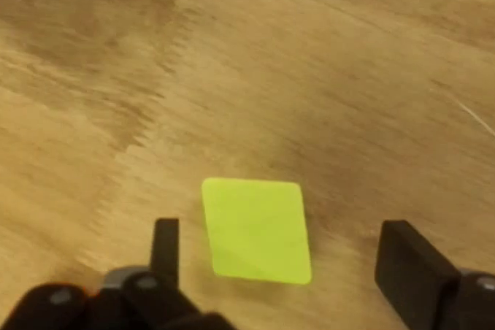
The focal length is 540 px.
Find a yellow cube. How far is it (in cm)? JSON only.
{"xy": [258, 231], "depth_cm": 14.9}
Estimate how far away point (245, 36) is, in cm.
18.8
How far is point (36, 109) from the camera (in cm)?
19.9
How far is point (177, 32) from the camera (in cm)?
19.2
